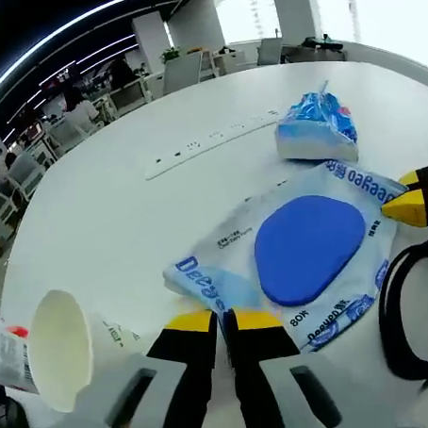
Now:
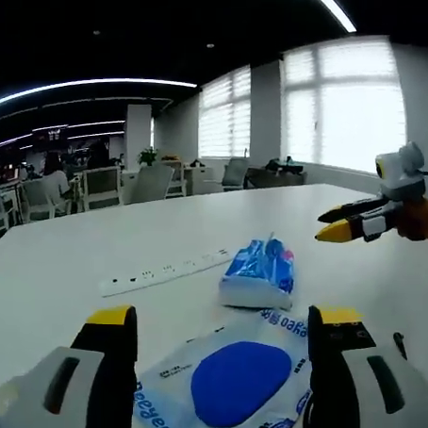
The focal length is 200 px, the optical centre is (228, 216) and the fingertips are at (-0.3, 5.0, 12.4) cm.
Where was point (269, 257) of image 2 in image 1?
[325, 107]
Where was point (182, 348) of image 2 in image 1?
[240, 208]
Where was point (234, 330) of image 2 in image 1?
[297, 183]
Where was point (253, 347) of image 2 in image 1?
[320, 201]
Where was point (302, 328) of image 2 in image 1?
[371, 184]
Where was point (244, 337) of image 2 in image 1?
[310, 191]
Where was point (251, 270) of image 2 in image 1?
[311, 114]
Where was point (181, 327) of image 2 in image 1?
[236, 188]
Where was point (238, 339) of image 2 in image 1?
[303, 193]
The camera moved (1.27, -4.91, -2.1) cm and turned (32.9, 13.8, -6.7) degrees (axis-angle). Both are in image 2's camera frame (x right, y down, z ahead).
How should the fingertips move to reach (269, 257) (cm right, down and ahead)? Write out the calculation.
Match in image 1: (325, 107)
Lens distortion: too large to triangulate
Depth by eye ≈ 31.1 cm
Right of the camera ≈ 6.6 cm
Down from the camera ≈ 6.6 cm
From the fingertips = (right, down, depth) - fingertips = (6.6, 6.6, 31.1) - (-0.3, 5.0, 12.4) = (6.9, 1.6, 18.7) cm
Is that point where the fingertips would close? no
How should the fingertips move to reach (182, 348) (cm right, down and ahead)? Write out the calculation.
Match in image 1: (240, 208)
Lens distortion: too large to triangulate
Depth by eye ≈ 17.6 cm
Right of the camera ≈ -4.9 cm
Down from the camera ≈ 14.0 cm
From the fingertips = (right, down, depth) - fingertips = (-4.9, 14.0, 17.6) - (-0.3, 5.0, 12.4) = (-4.6, 9.0, 5.2) cm
Is that point where the fingertips would close? no
